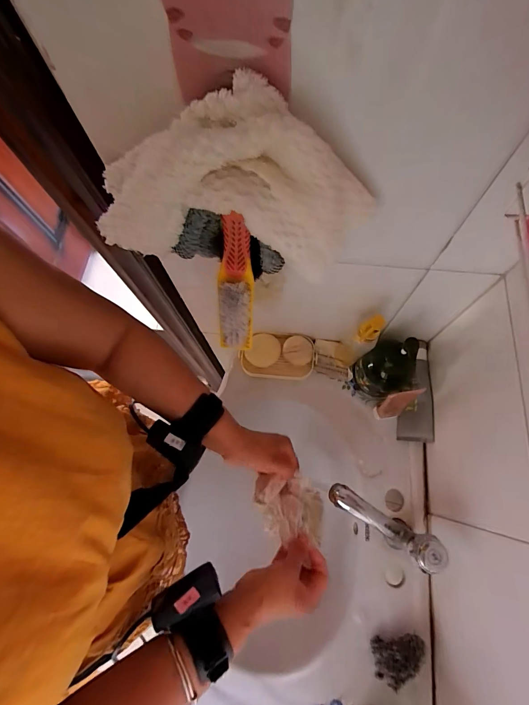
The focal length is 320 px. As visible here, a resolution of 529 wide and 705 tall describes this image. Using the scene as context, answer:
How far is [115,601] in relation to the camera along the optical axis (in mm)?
317

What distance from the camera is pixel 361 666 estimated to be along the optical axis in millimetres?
439

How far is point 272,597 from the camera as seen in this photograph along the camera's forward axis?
0.359 metres

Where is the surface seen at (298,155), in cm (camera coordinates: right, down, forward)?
(2.3, -13.0, 21.4)

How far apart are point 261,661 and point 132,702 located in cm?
25.0

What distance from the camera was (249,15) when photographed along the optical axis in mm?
183

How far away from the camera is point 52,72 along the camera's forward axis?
0.230m

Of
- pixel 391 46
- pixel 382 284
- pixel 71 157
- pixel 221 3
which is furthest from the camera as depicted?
pixel 382 284

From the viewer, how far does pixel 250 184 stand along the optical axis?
220 millimetres

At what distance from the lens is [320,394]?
22.85 inches

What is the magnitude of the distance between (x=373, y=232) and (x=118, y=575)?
438 millimetres

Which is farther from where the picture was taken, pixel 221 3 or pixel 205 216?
pixel 205 216

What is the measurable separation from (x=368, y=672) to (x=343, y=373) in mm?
427

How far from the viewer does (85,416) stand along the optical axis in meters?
0.267

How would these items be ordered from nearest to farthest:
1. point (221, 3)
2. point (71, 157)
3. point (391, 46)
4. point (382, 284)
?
point (221, 3), point (391, 46), point (71, 157), point (382, 284)

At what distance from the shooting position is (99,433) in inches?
10.79

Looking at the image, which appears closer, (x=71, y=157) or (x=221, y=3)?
(x=221, y=3)

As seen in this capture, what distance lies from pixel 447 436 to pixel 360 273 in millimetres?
285

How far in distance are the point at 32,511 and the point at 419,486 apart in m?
0.514

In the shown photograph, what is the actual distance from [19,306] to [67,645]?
236mm

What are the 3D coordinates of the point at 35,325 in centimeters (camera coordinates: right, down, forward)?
(-17.8, -2.1, 26.1)

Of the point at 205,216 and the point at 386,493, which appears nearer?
the point at 205,216

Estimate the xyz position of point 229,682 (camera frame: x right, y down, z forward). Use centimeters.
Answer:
(-4.9, 46.7, 45.6)
